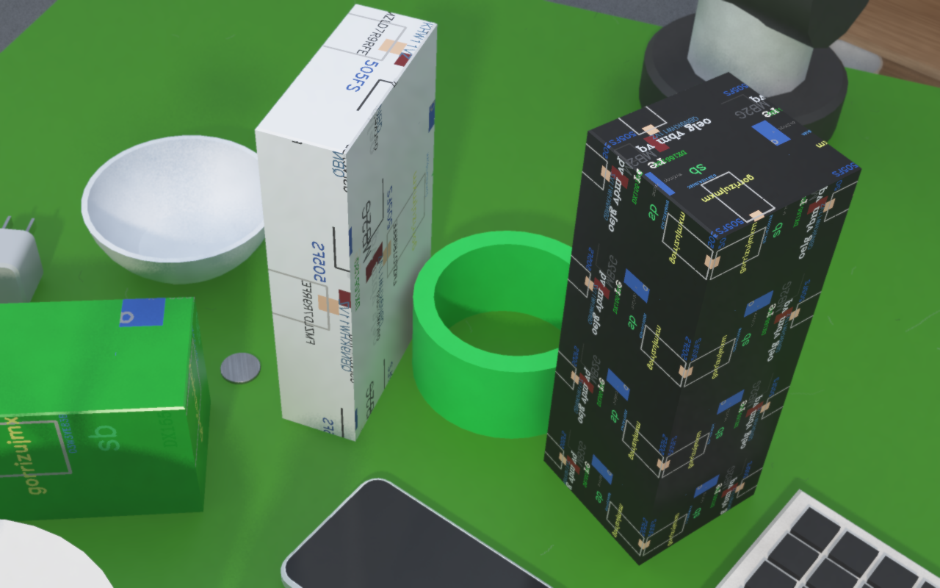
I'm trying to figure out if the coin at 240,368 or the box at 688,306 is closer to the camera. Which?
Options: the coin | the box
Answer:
the box
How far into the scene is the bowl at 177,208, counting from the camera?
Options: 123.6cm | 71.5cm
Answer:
71.5cm
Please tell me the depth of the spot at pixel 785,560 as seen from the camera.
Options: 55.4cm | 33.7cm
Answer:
55.4cm
